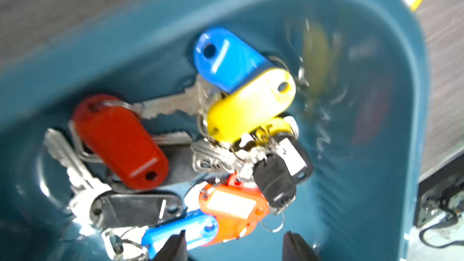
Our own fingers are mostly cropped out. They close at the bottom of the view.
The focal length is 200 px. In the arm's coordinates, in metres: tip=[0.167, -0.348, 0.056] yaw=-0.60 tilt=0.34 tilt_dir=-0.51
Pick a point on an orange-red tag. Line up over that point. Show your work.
Orange-red tag: at (234, 205)
Spot straight below the gripper: (211, 197)
Offset right in the picture ≈ 0.015 m
Offset up in the picture ≈ -0.011 m
Picture right, in the arm's axes = (cos(yaw), sin(yaw)) = (cos(-0.60), sin(-0.60)) = (0.825, -0.565)
Picture up, in the arm's axes = (-sin(yaw), cos(yaw)) = (0.565, 0.825)
Move = offset right * picture right + offset up * picture up = 0.015 * (0.825, -0.565) + (-0.011) * (0.565, 0.825) = (0.006, -0.018) m
Target = tip + move = (0.167, -0.348) + (0.006, -0.018) = (0.173, -0.366) m
Distance to move = sqrt(0.006^2 + (-0.018)^2) = 0.019 m
Lined up before moving (within 0.02 m)? 0.019 < 0.02, so yes
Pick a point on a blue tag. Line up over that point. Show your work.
Blue tag: at (196, 228)
Spot straight below the gripper: (211, 197)
Offset right in the picture ≈ -0.011 m
Offset up in the picture ≈ -0.022 m
Picture right, in the arm's axes = (cos(yaw), sin(yaw)) = (cos(-0.60), sin(-0.60)) = (0.825, -0.565)
Picture up, in the arm's axes = (-sin(yaw), cos(yaw)) = (0.565, 0.825)
Move = offset right * picture right + offset up * picture up = -0.011 * (0.825, -0.565) + (-0.022) * (0.565, 0.825) = (-0.022, -0.012) m
Target = tip + move = (0.167, -0.348) + (-0.022, -0.012) = (0.145, -0.360) m
Distance to move = sqrt((-0.022)^2 + (-0.012)^2) = 0.025 m
Lined up before moving (within 0.02 m)? 0.025 >= 0.02, so no
